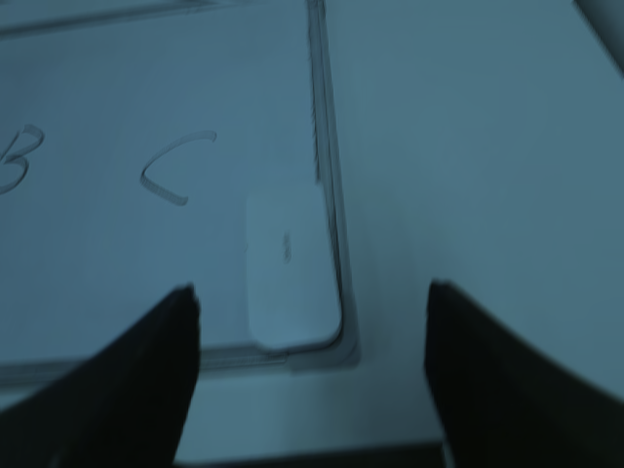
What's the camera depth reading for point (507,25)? about 50.1 cm
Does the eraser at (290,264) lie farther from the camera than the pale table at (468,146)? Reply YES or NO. NO
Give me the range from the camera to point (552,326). about 32.5 cm
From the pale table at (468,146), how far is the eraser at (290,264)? about 19.7 cm
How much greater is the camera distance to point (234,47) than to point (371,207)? about 12.8 cm
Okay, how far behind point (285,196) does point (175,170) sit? about 6.4 cm
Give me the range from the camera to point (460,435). about 9.7 cm
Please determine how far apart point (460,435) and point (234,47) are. about 49.9 cm
